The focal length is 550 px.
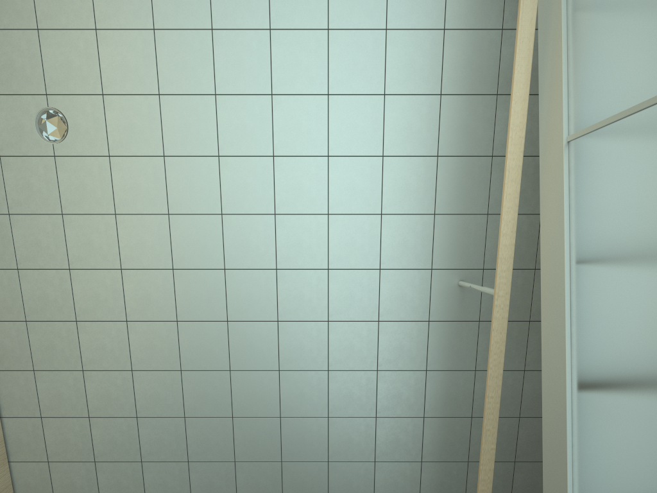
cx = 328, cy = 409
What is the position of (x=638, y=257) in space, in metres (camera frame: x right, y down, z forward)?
(0.95, -0.47, 1.67)

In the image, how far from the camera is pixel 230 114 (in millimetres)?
3152

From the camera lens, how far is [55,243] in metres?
3.36

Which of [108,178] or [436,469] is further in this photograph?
[436,469]

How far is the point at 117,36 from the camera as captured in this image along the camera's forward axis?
3.04 m

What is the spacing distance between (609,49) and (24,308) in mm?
3360

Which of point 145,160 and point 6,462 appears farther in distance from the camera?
point 6,462

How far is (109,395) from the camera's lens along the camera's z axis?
11.9 ft

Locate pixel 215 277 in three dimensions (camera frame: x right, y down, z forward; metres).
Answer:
(-0.71, -0.83, 3.41)

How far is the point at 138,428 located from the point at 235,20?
2.50m

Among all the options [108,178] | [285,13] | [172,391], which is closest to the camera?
[285,13]

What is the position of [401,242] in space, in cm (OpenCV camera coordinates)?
(45, -103, 335)

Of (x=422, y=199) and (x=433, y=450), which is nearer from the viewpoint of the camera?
(x=422, y=199)

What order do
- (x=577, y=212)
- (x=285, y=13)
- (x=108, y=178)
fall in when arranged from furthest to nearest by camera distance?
(x=108, y=178), (x=285, y=13), (x=577, y=212)

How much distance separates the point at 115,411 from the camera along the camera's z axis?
12.0ft

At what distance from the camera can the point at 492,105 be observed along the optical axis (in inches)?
124

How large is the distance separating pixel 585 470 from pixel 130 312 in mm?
2783

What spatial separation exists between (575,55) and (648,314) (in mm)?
1179

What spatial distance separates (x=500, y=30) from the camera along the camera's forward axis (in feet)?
9.94

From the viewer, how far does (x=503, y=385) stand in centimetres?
361

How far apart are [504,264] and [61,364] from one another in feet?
9.18

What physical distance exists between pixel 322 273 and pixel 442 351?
3.03ft

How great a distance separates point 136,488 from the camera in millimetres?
3829
